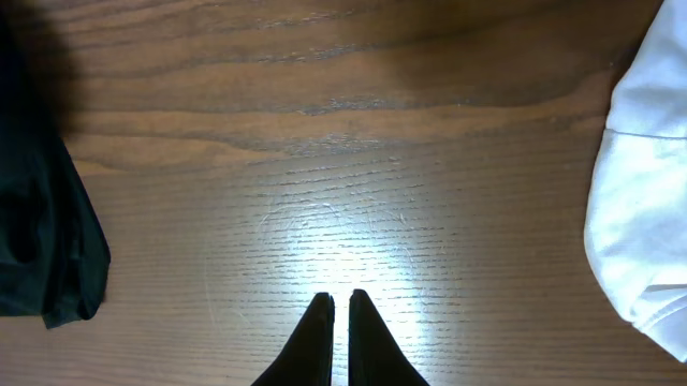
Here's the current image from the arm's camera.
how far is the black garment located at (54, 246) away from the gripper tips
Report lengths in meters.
0.22m
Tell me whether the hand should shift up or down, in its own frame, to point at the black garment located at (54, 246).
down
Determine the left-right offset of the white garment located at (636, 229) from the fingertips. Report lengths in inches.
right by 5in
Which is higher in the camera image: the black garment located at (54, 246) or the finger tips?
the black garment located at (54, 246)
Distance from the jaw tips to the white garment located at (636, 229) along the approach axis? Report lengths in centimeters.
6cm
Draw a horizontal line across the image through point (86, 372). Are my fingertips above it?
yes
